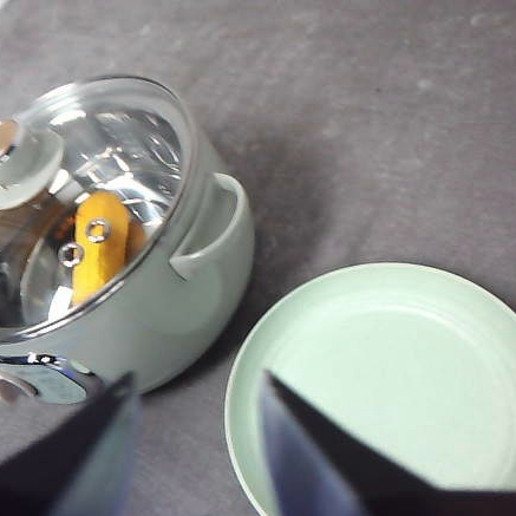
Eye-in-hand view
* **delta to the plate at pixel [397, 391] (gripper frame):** right: 13.3 cm, down: 12.5 cm, forward: 19.1 cm
